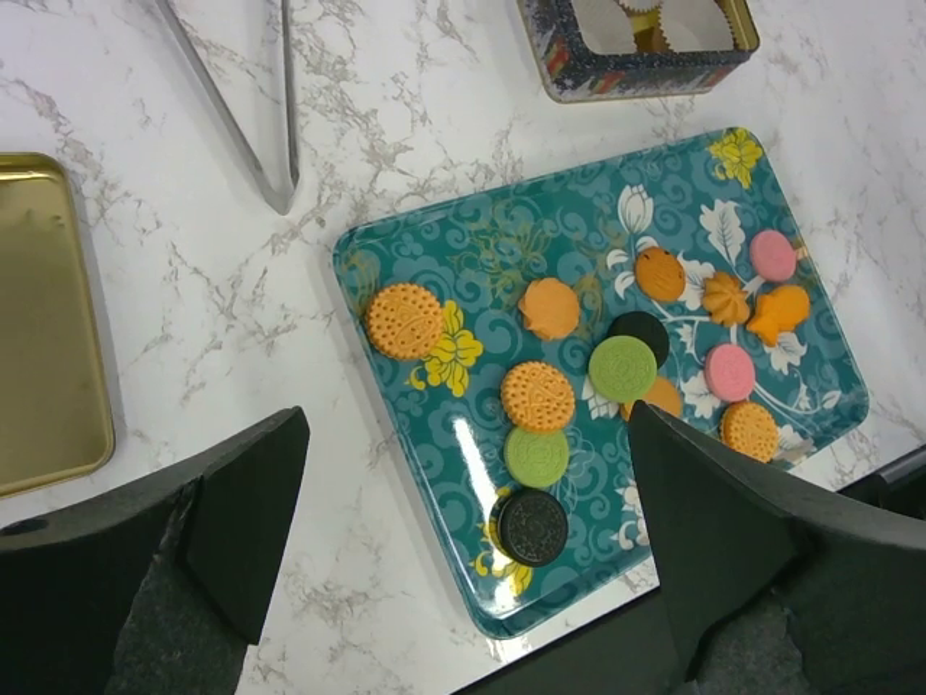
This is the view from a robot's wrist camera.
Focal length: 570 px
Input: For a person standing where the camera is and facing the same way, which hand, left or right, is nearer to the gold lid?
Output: Left
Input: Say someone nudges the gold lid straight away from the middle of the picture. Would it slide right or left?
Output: Left
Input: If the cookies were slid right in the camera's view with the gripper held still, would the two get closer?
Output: No
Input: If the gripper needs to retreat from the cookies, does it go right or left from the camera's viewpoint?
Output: Left
